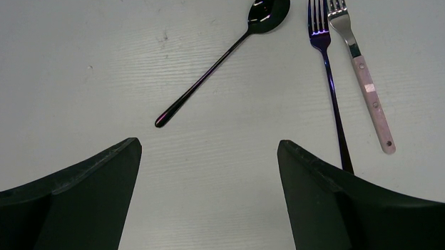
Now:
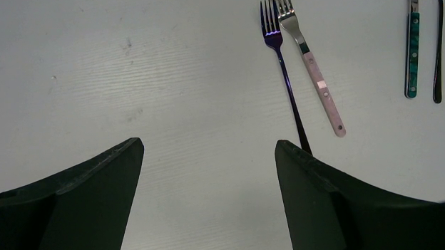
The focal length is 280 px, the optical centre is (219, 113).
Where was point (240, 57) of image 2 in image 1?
[281, 57]
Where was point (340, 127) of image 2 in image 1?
[389, 143]
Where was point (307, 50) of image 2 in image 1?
[358, 54]
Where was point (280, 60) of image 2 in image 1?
[326, 63]
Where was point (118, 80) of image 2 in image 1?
[151, 73]
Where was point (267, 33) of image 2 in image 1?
[314, 32]
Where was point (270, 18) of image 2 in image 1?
[318, 16]
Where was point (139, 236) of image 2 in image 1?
[160, 235]
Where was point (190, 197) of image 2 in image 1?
[215, 202]
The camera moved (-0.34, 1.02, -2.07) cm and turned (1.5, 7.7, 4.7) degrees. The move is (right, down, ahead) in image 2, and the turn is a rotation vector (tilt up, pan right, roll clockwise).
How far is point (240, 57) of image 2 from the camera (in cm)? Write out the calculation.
In image 1: (281, 57)
Lens distortion: small
Corrected for the turn = (281, 57) rotated by (-1.5, -7.7, -4.7) degrees = (238, 62)
Parallax in y = 62 - 57 = 5 px, too small to triangulate
Depth ~ 34.9 cm
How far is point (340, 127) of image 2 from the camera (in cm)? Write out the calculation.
In image 1: (389, 143)
Lens distortion: small
Corrected for the turn = (389, 143) rotated by (-1.5, -7.7, -4.7) degrees = (343, 136)
Parallax in y = 136 - 127 = 9 px, too small to triangulate
Depth ~ 35.2 cm
